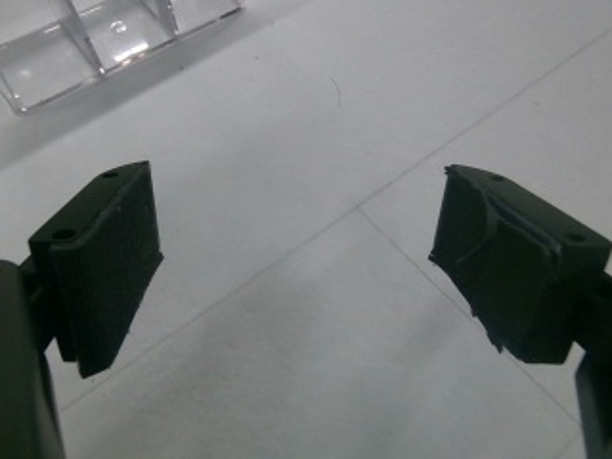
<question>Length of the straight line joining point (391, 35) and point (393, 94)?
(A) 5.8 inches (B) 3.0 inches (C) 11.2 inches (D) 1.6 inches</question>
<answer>D</answer>
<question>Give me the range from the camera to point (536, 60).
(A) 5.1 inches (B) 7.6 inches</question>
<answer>B</answer>
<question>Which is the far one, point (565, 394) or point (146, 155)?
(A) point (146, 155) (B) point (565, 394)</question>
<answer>A</answer>
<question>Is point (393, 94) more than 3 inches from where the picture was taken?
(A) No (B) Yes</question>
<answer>B</answer>
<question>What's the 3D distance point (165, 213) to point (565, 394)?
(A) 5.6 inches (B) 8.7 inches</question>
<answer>A</answer>
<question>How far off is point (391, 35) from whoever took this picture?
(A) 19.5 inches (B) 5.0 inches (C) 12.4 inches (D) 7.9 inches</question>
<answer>D</answer>
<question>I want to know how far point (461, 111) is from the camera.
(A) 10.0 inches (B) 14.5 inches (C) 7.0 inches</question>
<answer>C</answer>
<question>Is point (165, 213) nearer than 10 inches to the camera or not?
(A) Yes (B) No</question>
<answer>A</answer>
